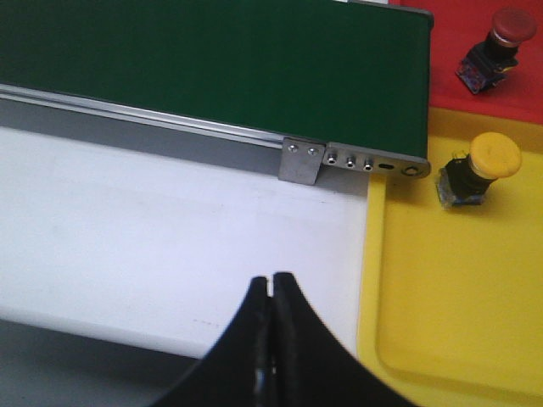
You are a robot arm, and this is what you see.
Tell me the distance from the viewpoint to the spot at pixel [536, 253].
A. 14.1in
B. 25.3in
A

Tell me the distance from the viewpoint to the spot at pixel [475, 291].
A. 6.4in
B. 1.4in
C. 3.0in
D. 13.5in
D

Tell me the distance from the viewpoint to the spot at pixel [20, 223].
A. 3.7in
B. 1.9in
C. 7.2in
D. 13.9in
D

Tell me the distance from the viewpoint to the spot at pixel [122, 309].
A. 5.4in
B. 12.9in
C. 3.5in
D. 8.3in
B

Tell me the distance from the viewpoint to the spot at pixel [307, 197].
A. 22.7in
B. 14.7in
B

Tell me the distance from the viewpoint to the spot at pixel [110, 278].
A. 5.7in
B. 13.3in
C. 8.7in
B

